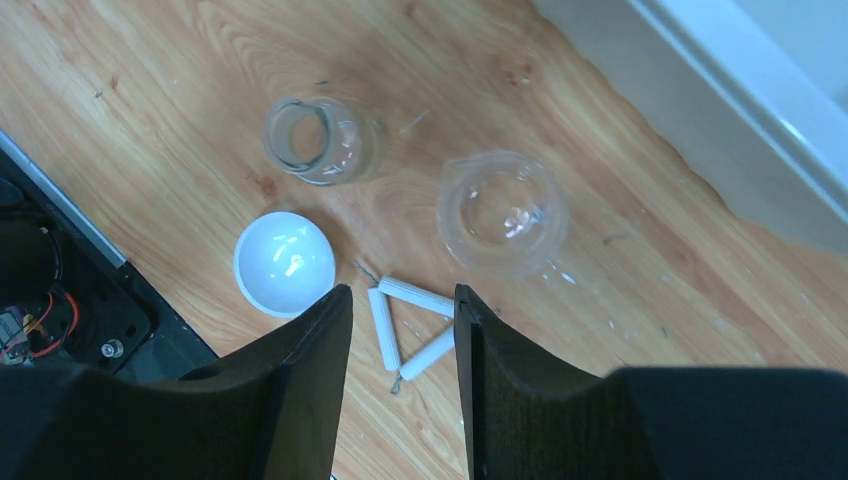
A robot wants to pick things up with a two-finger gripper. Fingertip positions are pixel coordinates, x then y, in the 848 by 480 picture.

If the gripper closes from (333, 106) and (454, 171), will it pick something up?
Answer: No

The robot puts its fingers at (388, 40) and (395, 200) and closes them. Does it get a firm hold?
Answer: No

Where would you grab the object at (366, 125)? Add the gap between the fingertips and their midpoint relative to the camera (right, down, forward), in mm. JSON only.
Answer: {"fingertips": [[317, 201], [340, 84]], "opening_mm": 61, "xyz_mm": [-47, -48, 220]}

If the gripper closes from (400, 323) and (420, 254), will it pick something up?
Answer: Yes

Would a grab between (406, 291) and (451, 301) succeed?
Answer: No

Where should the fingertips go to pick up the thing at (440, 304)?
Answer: [[407, 314], [424, 268]]

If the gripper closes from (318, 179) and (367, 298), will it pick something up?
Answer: No

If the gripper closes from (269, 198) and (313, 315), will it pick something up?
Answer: Yes

